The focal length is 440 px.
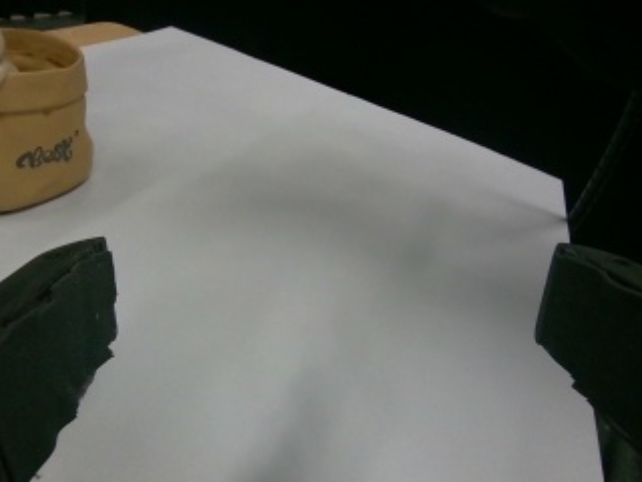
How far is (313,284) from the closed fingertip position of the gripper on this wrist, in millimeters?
143

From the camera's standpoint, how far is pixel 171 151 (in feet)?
1.068

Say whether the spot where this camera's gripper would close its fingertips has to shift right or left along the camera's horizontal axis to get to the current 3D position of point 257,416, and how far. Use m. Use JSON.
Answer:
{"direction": "left", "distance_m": 0.027}

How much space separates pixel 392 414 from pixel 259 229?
13.7cm

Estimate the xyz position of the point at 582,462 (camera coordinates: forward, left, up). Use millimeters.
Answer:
(213, -122, -104)

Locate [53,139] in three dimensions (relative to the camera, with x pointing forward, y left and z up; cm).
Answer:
(22.5, 14.6, 5.5)

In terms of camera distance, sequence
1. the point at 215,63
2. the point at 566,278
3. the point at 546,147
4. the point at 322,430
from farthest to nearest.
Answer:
the point at 546,147, the point at 215,63, the point at 322,430, the point at 566,278

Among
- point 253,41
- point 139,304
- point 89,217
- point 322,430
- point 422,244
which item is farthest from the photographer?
point 253,41

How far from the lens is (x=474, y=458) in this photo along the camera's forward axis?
19.7 centimetres

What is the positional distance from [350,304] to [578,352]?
0.565 feet

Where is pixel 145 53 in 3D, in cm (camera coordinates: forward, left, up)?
(47.0, 19.6, 21.0)

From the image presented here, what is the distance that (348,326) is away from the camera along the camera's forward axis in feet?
0.779

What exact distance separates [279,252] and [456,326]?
0.372ft

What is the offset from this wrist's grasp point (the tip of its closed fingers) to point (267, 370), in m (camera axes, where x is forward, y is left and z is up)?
(0.087, 0.025, -0.053)

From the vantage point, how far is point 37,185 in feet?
0.752

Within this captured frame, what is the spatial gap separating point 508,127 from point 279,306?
2.035ft

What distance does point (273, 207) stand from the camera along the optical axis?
0.998ft

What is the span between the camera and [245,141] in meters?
0.368

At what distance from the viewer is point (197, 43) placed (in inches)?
21.12

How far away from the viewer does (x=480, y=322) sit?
271 millimetres

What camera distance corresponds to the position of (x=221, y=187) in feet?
1.003

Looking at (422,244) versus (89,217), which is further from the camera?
(422,244)

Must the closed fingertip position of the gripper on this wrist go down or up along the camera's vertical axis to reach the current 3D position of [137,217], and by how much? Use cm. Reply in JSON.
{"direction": "up", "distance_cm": 2.2}

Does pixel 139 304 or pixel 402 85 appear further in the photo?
pixel 402 85

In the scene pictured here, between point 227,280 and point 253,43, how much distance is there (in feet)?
2.379

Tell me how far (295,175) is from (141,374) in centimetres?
20.6
